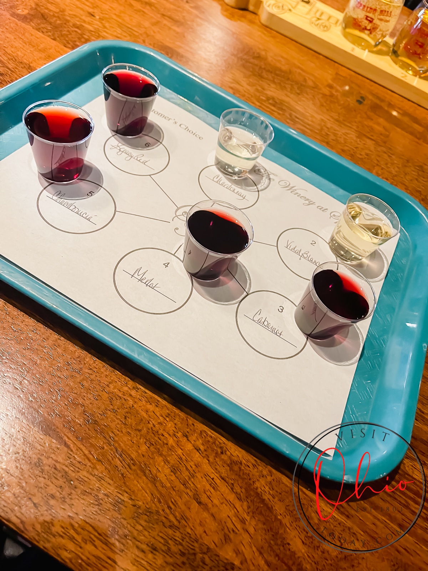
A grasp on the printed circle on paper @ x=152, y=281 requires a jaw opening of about 5.4 cm.
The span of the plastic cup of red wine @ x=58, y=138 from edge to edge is 4.6 cm.
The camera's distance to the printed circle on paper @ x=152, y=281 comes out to 36.3 cm.
